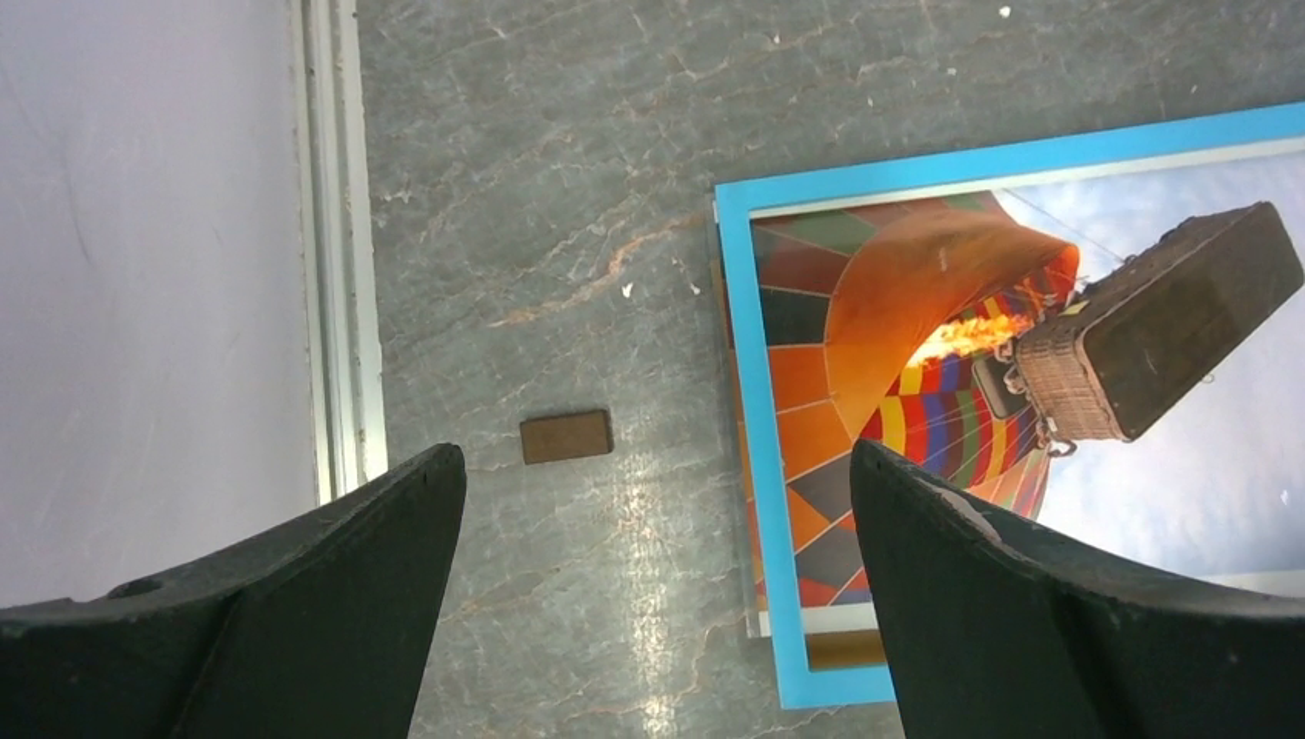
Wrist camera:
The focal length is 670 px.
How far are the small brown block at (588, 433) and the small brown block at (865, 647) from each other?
8.9 in

